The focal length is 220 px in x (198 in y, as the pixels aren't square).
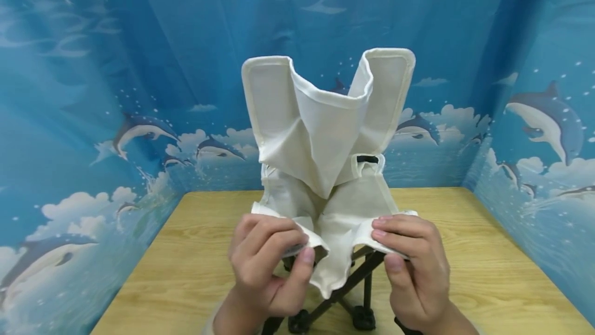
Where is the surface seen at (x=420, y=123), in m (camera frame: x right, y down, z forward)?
(0.344, -0.138, 0.618)

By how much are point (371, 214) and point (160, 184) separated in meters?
0.607

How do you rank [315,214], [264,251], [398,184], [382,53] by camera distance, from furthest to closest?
[398,184] → [315,214] → [382,53] → [264,251]

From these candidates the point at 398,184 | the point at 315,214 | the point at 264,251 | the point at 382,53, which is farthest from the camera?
the point at 398,184

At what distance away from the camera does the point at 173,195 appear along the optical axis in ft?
2.427

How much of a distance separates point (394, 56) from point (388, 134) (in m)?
0.106

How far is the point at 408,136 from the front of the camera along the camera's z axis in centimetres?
64.5

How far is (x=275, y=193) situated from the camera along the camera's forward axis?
369mm

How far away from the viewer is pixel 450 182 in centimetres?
77.7

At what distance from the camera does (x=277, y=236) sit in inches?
8.00

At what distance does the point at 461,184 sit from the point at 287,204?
74.4cm

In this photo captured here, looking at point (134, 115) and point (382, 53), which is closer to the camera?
point (382, 53)

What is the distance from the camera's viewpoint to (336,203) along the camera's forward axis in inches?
14.64

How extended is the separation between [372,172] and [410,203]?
475 millimetres

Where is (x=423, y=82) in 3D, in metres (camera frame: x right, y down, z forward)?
(0.305, -0.231, 0.538)

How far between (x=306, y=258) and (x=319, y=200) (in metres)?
0.201

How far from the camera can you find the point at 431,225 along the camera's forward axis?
0.725ft

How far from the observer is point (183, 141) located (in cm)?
68.1

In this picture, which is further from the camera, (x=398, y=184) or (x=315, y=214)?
(x=398, y=184)

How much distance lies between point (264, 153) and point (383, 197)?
0.639 ft

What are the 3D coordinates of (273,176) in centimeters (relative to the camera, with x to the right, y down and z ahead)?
(-3.8, 1.4, 33.9)

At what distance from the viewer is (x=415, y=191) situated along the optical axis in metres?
0.749
